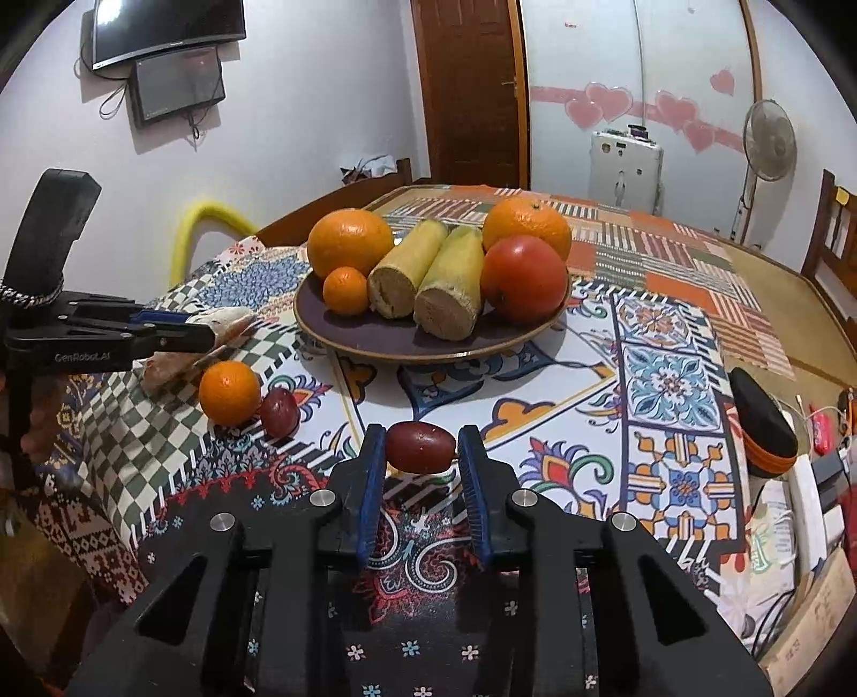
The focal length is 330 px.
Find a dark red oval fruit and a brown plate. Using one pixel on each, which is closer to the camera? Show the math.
Dark red oval fruit: pixel (418, 449), depth ≈ 11.0 cm
Brown plate: pixel (367, 335), depth ≈ 19.9 cm
Comparison: 11.0 < 19.9
Closer: dark red oval fruit
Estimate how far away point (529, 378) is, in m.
0.175
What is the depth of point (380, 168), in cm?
174.2
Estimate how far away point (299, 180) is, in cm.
151.0
